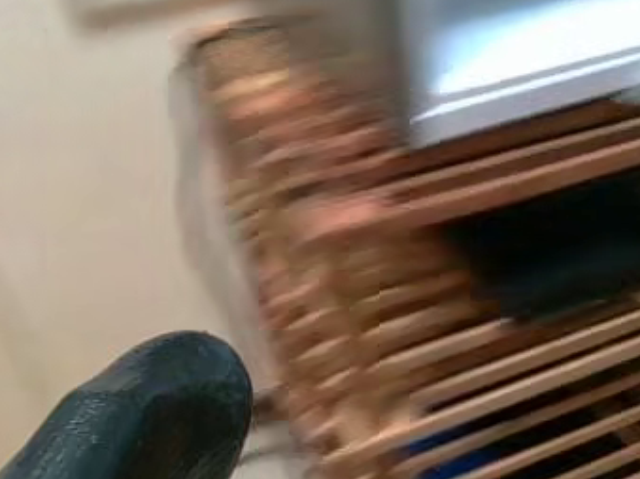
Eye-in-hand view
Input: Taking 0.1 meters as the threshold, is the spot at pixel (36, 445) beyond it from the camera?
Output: No.
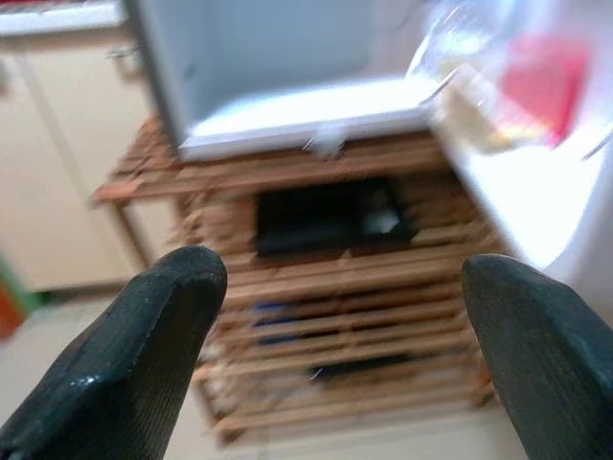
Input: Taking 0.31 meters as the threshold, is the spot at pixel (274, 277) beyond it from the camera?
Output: Yes.
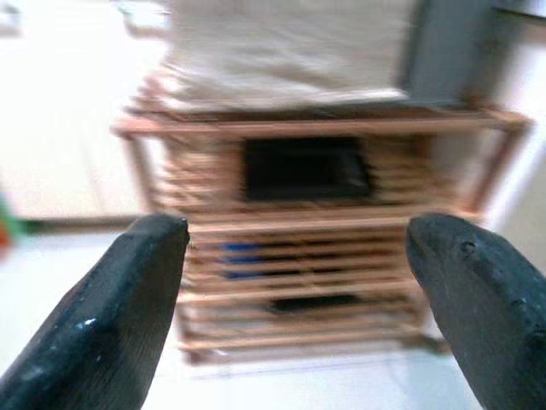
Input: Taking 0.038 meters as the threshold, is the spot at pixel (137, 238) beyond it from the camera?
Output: Yes.
